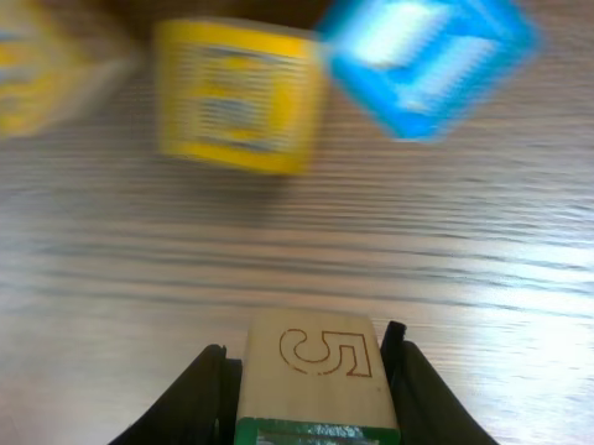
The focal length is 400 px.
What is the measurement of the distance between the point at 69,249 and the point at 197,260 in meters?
0.053

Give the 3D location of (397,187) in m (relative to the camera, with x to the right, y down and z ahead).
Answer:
(0.032, -0.011, 0.128)

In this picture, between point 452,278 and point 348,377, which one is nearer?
point 348,377

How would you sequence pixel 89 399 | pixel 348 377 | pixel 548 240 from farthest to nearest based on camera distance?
pixel 89 399 > pixel 548 240 > pixel 348 377

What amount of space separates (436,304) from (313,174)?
0.218ft

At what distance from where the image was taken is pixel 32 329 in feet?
0.596

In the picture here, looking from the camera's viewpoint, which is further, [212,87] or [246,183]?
[246,183]

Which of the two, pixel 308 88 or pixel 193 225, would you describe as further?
pixel 193 225

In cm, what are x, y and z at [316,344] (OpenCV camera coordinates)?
(0.4, 2.7, 8.8)

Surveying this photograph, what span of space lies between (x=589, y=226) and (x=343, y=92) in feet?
0.288

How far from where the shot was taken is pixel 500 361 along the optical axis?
0.514 ft

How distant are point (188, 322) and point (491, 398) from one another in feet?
0.424

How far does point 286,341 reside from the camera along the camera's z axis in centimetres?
8.8

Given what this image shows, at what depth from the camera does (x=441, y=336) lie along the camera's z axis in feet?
0.508

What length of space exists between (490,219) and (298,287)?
0.229 ft

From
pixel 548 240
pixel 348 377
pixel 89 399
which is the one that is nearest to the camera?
pixel 348 377

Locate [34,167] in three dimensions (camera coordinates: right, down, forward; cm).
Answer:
(-9.5, -2.0, 14.0)

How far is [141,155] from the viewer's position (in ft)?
0.437

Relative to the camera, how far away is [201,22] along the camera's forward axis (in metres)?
0.083

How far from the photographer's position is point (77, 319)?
175 mm

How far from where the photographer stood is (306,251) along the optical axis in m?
0.144

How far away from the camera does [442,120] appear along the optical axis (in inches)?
3.40

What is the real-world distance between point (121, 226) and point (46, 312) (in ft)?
0.216
